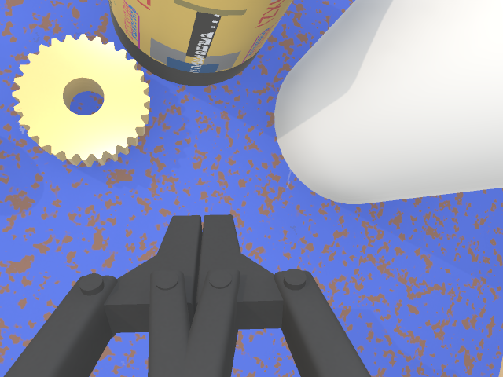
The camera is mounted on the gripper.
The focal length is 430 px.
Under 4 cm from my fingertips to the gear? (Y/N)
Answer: N
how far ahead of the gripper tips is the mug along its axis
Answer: 0.7 cm
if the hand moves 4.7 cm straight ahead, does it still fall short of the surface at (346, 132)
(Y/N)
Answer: N
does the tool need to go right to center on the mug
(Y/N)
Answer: Y
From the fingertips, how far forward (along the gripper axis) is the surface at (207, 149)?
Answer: 6.4 cm
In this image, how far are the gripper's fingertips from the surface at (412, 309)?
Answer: 12.0 cm
